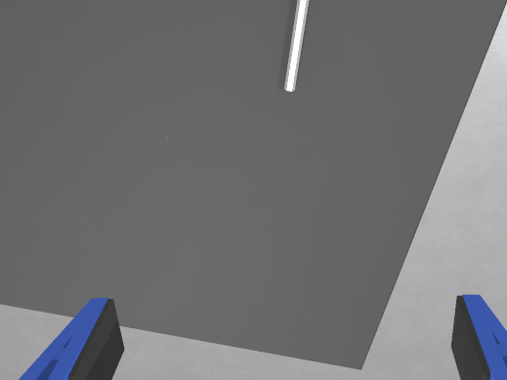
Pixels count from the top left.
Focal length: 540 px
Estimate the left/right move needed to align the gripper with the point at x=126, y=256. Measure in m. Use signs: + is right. -0.162
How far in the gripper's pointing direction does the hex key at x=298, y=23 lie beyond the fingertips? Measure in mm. 278
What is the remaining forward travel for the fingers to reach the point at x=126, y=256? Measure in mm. 289
